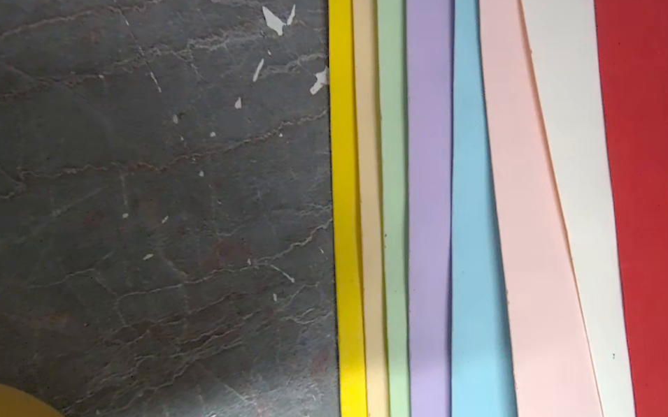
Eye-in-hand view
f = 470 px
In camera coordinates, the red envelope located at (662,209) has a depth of 20.1 cm.
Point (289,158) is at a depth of 16.5 cm.
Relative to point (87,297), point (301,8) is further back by 2.5 cm.
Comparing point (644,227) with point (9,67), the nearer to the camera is point (9,67).
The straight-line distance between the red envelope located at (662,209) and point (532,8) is 10.5 cm.
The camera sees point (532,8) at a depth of 19.4 cm.
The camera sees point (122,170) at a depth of 15.4 cm.
